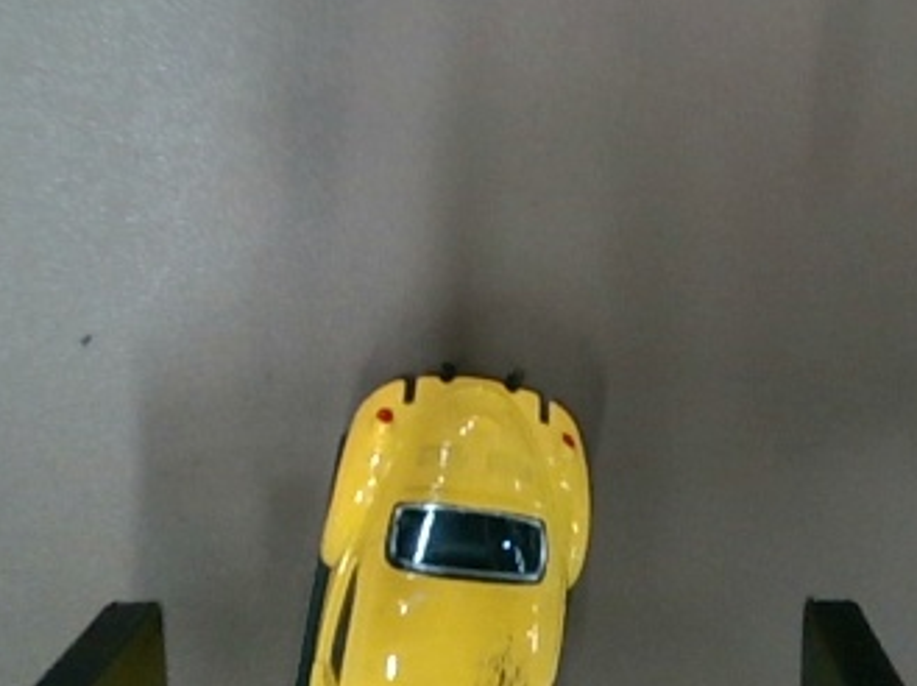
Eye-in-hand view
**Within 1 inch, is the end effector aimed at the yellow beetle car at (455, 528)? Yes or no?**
yes

